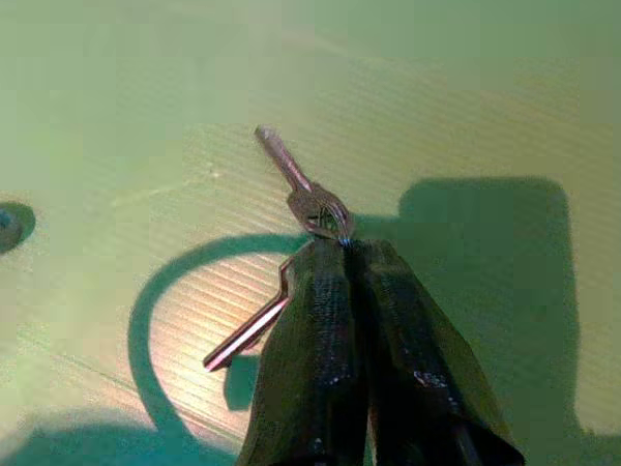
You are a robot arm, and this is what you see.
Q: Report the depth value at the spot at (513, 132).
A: 0.125 m
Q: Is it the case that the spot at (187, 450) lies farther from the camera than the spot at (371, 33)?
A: No
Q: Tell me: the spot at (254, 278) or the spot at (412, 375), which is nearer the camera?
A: The spot at (412, 375)
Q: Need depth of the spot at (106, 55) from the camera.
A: 0.137 m
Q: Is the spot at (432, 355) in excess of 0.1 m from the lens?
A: No
